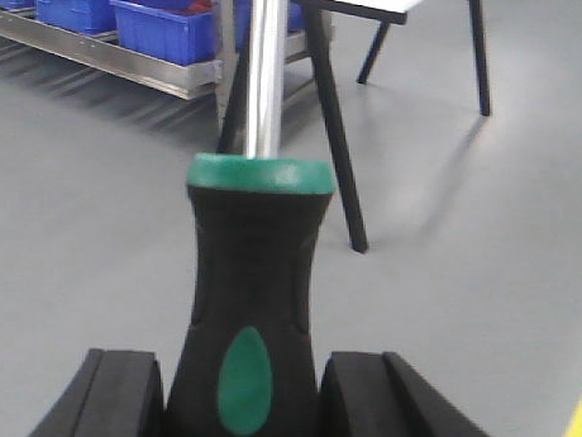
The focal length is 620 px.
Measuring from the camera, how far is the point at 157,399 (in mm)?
103

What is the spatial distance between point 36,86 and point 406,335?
2.004 metres

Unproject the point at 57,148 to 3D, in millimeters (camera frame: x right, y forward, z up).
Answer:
(-866, 2279, 259)

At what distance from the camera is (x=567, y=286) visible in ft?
5.694

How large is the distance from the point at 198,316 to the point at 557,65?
3.129m

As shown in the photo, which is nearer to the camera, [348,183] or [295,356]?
[295,356]

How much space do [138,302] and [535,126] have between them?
1654 millimetres

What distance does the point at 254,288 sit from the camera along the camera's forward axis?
4.14 inches

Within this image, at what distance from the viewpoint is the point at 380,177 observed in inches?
84.38

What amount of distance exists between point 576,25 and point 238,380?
367.5 cm

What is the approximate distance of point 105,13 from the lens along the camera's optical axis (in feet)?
7.363

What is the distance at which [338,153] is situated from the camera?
1.689 m

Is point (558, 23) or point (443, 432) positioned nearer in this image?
point (443, 432)

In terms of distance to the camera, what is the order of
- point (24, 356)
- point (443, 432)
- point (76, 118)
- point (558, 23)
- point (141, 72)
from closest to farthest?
point (443, 432) < point (24, 356) < point (141, 72) < point (76, 118) < point (558, 23)

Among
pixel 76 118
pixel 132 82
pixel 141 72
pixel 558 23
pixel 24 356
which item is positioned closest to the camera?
pixel 24 356

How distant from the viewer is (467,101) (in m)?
2.607

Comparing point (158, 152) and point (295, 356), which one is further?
point (158, 152)

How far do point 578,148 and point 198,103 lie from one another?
1445mm

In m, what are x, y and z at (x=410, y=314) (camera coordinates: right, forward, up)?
(0.304, 1.628, -0.247)

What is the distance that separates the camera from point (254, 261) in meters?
0.105

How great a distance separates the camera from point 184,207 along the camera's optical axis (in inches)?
76.50

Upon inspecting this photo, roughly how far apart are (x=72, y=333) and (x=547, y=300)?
4.017 ft

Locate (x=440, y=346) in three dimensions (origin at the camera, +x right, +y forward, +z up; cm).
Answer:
(36.1, 154.6, -31.0)
